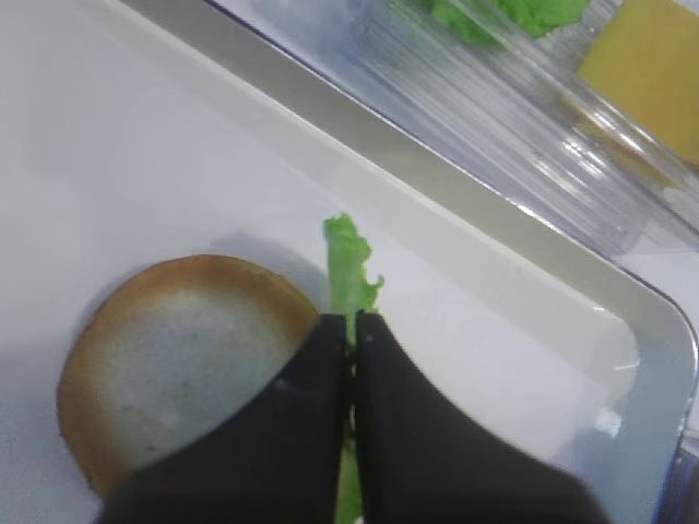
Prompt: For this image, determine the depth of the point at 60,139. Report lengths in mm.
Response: About 209 millimetres.

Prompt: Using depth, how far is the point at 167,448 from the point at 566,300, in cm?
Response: Estimated: 18 centimetres.

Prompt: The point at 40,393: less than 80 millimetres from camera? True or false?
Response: false

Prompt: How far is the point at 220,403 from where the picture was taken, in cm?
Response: Its depth is about 19 centimetres.

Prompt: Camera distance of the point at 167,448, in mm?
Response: About 184 millimetres from the camera.

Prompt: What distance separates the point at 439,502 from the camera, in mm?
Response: It's 50 millimetres away.

